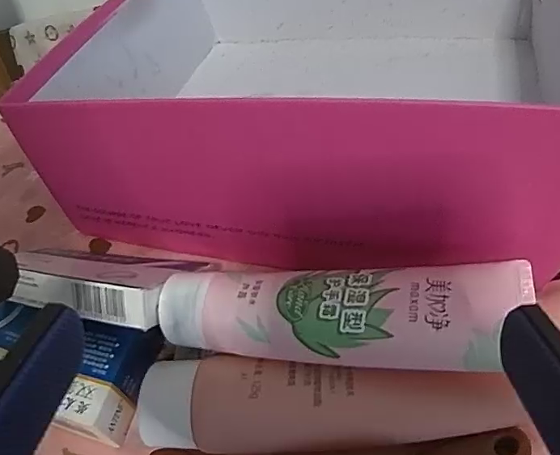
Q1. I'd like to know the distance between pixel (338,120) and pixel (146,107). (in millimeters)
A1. Just about 81 millimeters.

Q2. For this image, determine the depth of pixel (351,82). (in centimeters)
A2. About 35 centimeters.

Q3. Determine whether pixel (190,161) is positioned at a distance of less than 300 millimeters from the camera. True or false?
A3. true

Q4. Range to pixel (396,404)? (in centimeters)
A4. It's about 16 centimeters away.

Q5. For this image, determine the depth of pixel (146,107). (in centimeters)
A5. Maybe 19 centimeters.

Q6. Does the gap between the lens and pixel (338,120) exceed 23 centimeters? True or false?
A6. false

